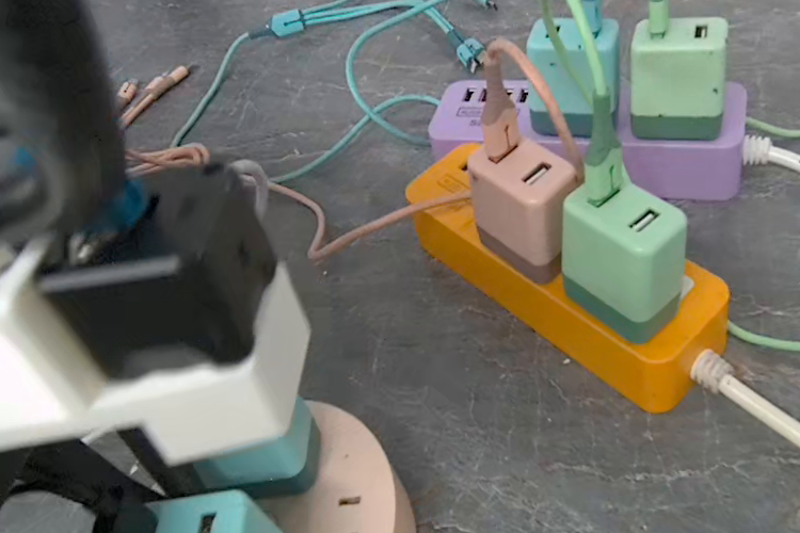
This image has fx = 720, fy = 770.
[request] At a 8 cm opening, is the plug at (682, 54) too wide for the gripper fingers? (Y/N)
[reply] N
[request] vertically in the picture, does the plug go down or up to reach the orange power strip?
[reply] Down
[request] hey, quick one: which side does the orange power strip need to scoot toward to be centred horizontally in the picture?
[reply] Left
